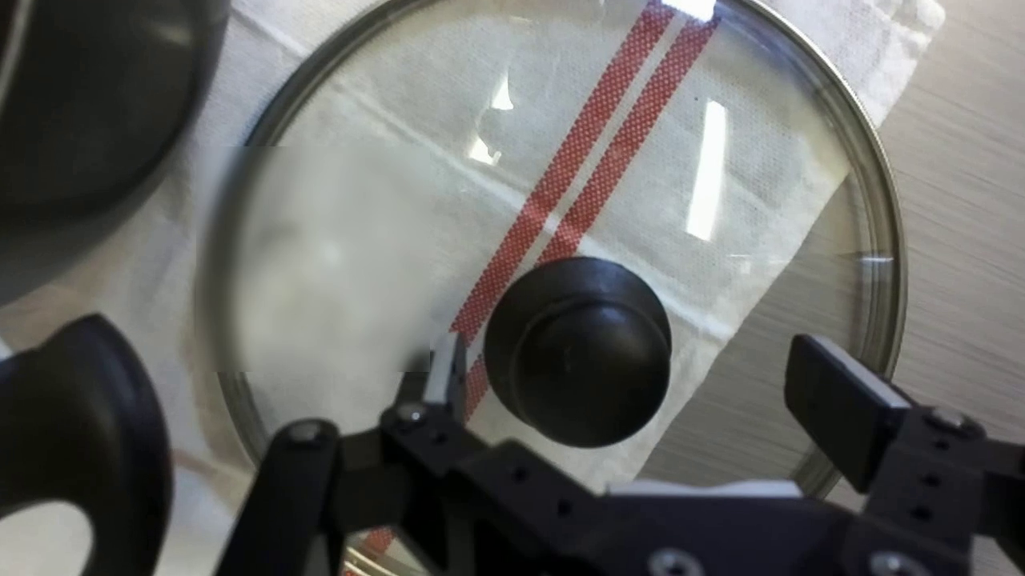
The estimated width of the dark round knob is 5.8 cm.
The 3D distance between the lid at pixel (496, 137) and the dark round knob at pixel (578, 342) comes to 8.2 cm.
